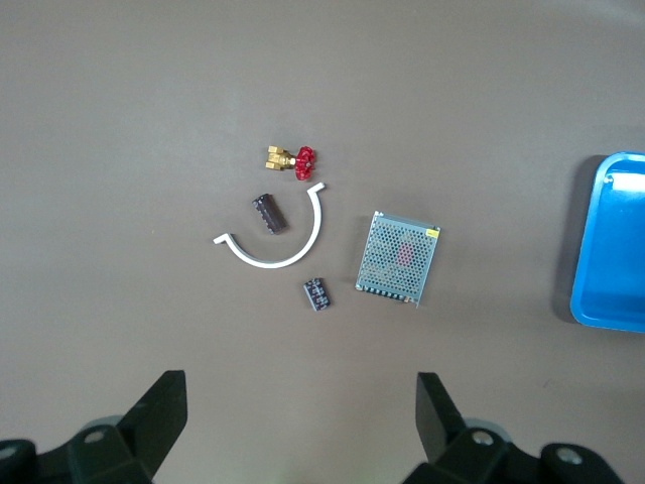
pixel (156, 148) vs pixel (175, 398) farther: Pixel (156, 148).
further back: pixel (380, 395) or pixel (556, 80): Pixel (380, 395).
the capacitor at pixel (268, 213) range from camera: 61.3 centimetres.
pixel (93, 325) z distance from camera: 68.8 centimetres.
pixel (107, 163) depth: 64.7 centimetres.
distance camera to pixel (602, 97): 57.8 centimetres.
